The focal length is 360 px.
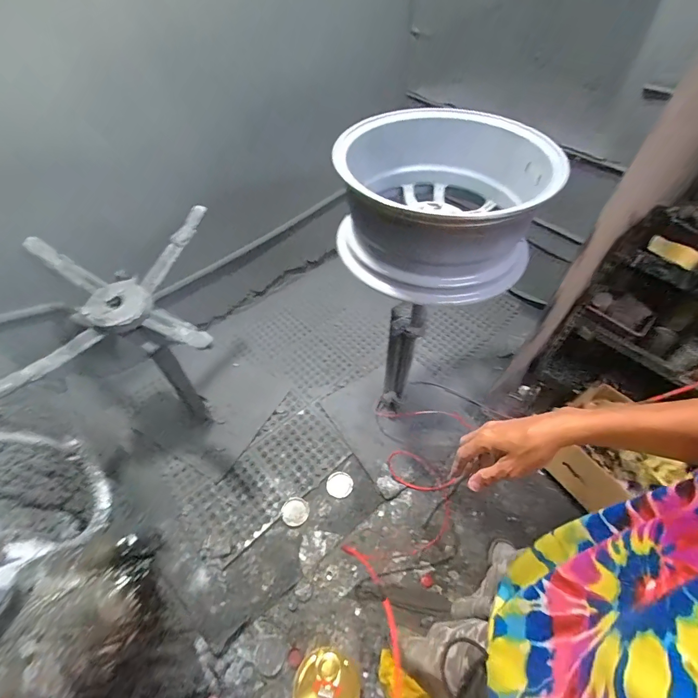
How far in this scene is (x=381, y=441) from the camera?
1499 millimetres

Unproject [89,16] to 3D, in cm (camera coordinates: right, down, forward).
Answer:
(-78.7, -100.6, 109.8)

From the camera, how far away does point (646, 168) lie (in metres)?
1.061

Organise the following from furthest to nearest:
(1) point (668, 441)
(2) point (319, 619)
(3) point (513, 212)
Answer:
(2) point (319, 619) → (3) point (513, 212) → (1) point (668, 441)

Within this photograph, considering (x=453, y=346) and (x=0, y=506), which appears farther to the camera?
(x=453, y=346)

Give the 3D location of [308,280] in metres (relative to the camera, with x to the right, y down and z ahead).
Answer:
(-0.241, -0.409, 2.170)

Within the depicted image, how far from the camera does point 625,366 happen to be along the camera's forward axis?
1.336m

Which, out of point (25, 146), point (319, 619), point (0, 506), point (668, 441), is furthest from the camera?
point (25, 146)

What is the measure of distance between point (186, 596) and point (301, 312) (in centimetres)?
133.5

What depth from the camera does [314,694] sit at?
91.5 cm

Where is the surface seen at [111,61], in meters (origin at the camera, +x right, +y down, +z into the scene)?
(-0.790, -0.956, 1.206)

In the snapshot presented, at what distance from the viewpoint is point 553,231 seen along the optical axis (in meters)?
1.444

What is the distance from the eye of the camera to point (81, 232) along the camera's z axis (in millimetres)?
1571

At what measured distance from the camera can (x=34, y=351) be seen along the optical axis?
1341 mm

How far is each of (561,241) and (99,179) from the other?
1890mm

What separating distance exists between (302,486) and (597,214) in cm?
148.4

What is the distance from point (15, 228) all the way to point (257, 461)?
1.386 m

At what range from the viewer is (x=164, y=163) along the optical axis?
1.490 m

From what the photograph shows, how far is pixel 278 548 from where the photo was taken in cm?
128.4

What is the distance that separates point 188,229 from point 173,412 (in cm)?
80.8

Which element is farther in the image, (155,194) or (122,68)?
(155,194)

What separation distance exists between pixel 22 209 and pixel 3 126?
312 millimetres

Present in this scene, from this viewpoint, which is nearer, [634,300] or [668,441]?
[668,441]
